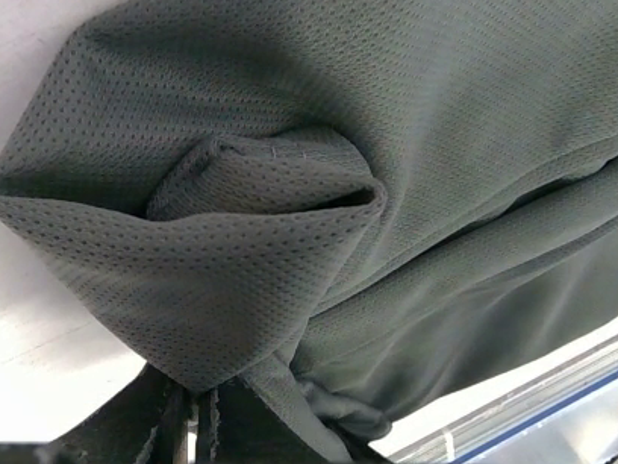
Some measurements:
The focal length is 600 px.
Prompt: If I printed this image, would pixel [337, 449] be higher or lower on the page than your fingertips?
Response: Lower

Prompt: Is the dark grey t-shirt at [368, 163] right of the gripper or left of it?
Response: Right

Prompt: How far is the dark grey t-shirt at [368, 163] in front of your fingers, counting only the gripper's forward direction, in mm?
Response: About 15 mm

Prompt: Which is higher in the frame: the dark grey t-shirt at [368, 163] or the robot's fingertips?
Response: The dark grey t-shirt at [368, 163]

